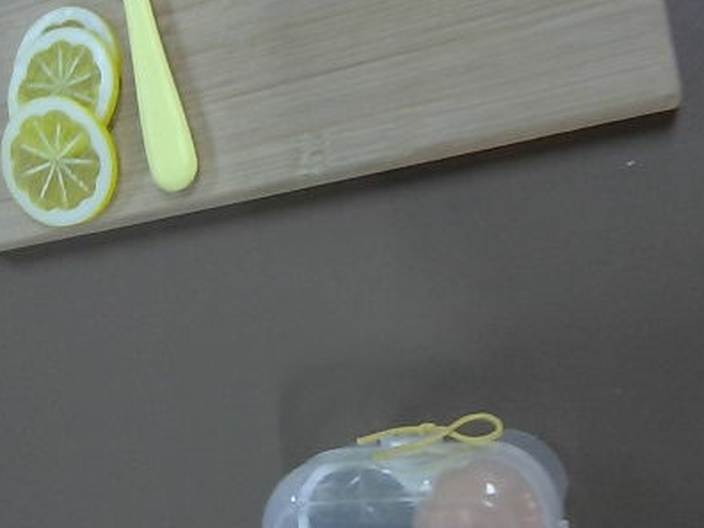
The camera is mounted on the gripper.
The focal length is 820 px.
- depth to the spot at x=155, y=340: 36.2 centimeters
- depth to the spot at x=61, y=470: 37.9 centimeters
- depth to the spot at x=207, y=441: 35.1 centimeters
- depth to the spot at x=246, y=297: 34.5 centimeters
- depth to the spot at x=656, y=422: 28.1 centimeters
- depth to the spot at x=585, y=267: 28.9 centimeters
